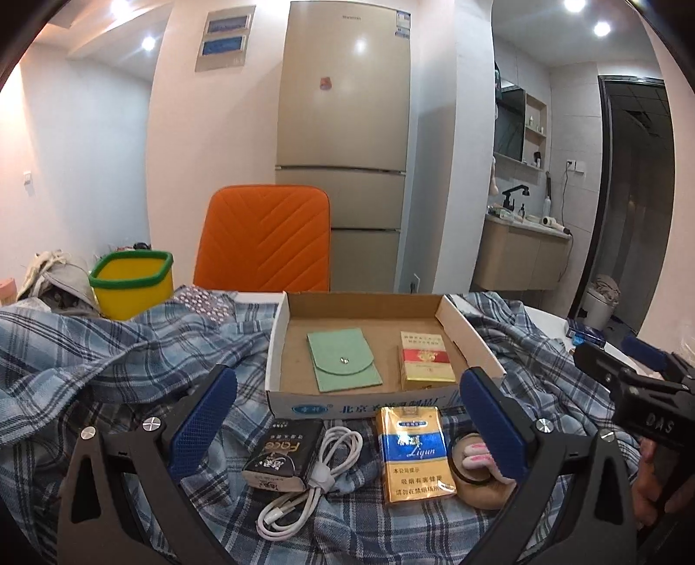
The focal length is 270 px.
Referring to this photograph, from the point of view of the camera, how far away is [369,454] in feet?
0.636

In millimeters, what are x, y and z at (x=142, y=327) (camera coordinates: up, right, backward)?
(-43, -237, -242)

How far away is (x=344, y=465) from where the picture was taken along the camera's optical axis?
0.547 feet

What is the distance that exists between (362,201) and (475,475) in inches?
39.00

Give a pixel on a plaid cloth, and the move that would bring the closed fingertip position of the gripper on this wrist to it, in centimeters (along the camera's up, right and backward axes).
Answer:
[130,348], offset (-1.1, -16.9, -2.5)

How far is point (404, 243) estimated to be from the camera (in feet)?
5.472

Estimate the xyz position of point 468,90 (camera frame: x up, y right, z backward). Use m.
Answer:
(0.947, 0.580, -0.901)

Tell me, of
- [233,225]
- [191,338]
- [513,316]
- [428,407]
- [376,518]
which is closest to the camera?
[376,518]

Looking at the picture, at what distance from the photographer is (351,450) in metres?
0.181

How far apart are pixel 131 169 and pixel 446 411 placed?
357.8cm

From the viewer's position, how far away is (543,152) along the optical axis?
142.7 cm

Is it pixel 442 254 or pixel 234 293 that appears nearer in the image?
pixel 234 293

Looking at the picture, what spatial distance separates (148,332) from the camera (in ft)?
0.827

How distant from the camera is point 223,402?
3.68 inches

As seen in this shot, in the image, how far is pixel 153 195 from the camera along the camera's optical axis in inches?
49.57

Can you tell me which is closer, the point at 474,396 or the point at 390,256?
the point at 474,396

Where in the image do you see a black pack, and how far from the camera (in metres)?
[282,452], 0.156 metres

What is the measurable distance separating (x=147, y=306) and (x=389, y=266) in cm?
98.0

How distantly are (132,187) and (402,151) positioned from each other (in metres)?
3.102
